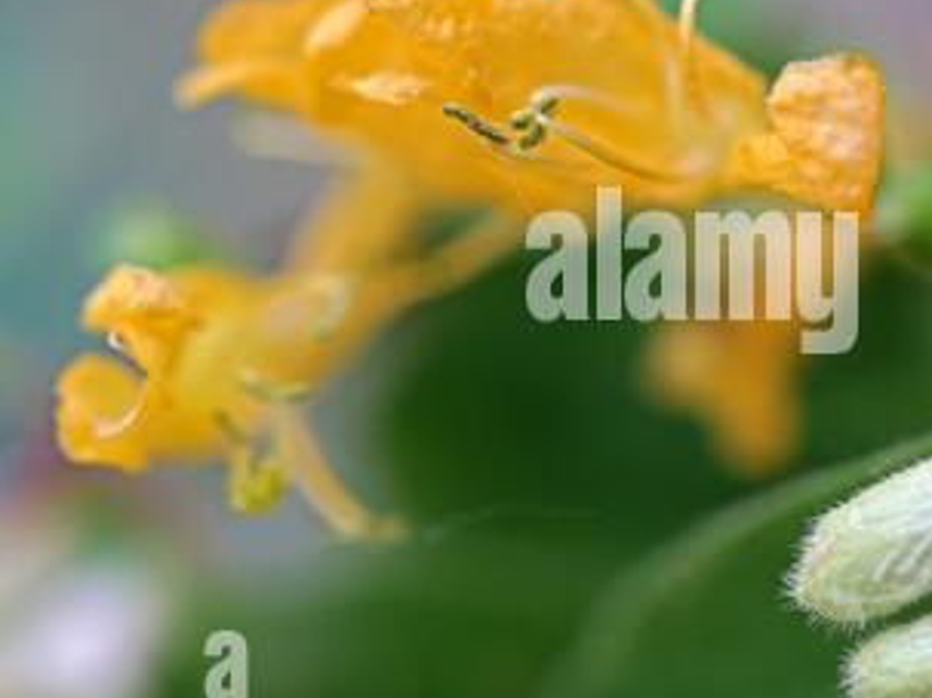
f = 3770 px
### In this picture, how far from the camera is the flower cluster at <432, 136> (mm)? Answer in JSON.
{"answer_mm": 118}

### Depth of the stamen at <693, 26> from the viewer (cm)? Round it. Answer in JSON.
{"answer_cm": 12}

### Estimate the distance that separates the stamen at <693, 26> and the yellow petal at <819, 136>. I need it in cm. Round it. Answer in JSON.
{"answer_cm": 1}

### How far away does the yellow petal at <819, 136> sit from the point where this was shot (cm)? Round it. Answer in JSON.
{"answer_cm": 11}

